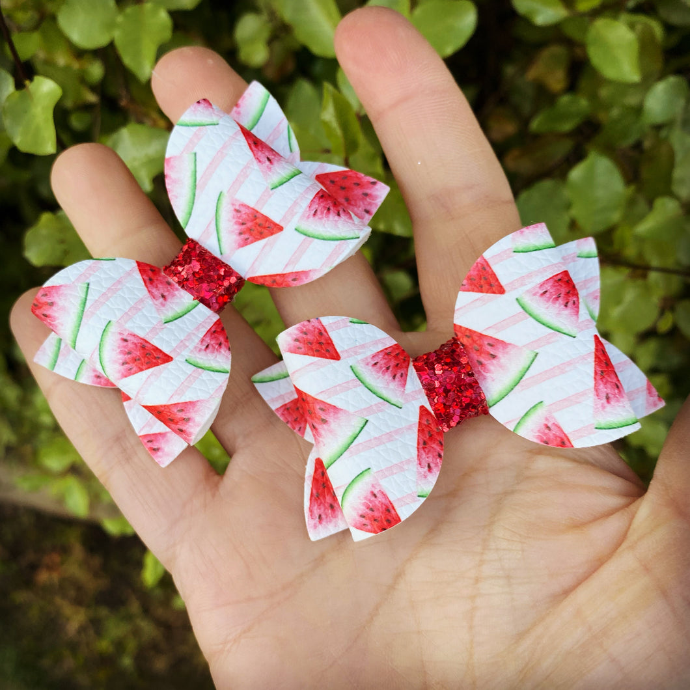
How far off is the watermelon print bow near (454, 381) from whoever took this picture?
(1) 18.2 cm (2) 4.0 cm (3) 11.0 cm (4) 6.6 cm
1
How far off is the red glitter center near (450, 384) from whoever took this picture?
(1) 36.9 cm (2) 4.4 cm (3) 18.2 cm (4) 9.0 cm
3
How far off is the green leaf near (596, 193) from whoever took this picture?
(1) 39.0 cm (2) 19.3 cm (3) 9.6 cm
2
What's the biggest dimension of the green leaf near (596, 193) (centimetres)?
1.7 cm
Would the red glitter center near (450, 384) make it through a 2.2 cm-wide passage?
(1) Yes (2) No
1
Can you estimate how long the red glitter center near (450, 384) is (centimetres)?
1.5 cm
